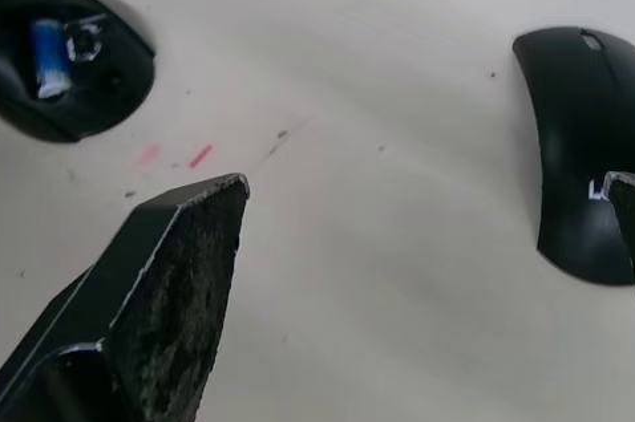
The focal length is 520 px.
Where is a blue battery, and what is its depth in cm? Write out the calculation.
Position in the image: (49, 45)
Edge pixels: (48, 18), (55, 95)
Size in the image = √((55 − 48)² + (95 − 18)²) = 77 px
Real size ≈ 3.0 cm
Depth = focal length × real size / size in the image = 520 × 3.0 / 77 = 20.3 cm
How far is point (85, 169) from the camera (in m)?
0.202
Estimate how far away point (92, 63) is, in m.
0.203
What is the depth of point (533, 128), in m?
0.219
